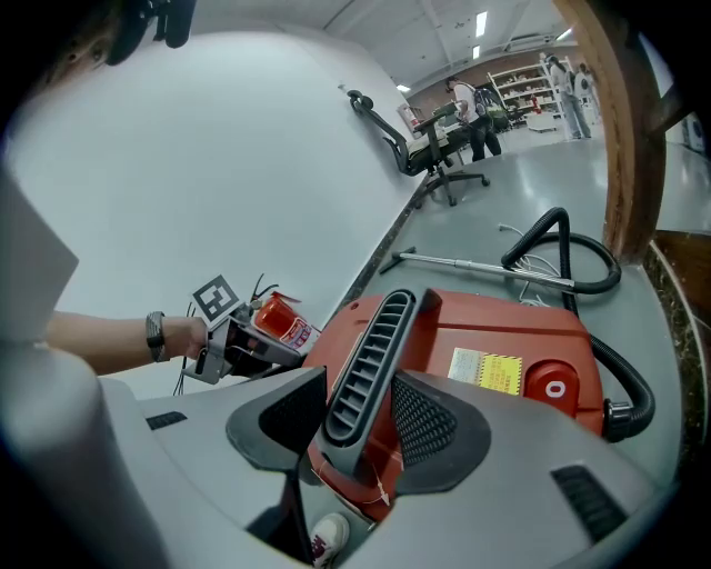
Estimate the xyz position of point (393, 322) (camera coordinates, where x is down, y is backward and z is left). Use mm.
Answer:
(26, -114, -25)

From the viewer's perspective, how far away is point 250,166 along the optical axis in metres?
0.556

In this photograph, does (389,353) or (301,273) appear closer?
(389,353)

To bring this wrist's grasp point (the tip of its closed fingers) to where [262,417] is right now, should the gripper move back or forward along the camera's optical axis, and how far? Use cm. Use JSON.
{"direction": "back", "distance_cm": 5.1}

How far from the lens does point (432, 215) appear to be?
3.873 feet

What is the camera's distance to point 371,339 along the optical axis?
0.363ft

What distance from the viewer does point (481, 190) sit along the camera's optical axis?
101.0 cm

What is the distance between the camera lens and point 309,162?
0.752 metres

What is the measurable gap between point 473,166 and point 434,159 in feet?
3.335

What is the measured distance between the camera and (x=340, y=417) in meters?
0.086

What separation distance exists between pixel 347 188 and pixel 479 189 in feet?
3.408

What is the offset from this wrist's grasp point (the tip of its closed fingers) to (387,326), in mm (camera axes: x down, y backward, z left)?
(-26, -3, -27)

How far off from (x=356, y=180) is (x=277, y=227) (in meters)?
0.639

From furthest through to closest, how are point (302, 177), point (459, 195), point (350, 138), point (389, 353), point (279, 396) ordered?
1. point (459, 195)
2. point (350, 138)
3. point (302, 177)
4. point (389, 353)
5. point (279, 396)

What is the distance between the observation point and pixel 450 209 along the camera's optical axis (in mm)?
1085

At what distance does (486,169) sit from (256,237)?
202.5 cm

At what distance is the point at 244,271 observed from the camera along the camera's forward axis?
22.46 inches

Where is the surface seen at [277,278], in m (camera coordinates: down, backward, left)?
(-0.032, -0.659, 0.337)

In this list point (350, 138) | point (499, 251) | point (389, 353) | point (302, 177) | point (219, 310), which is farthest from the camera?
point (350, 138)

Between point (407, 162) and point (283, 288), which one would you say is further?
point (407, 162)

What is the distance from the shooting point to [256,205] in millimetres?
591

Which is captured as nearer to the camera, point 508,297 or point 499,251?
point 508,297

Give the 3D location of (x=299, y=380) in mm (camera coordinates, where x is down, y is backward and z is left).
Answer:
(53, -83, 33)

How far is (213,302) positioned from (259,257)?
48.7 centimetres

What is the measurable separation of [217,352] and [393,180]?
1577 millimetres

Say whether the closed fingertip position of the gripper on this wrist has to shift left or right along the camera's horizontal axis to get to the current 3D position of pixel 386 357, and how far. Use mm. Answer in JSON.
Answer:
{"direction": "right", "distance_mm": 25}

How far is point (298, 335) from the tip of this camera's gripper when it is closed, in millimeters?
522
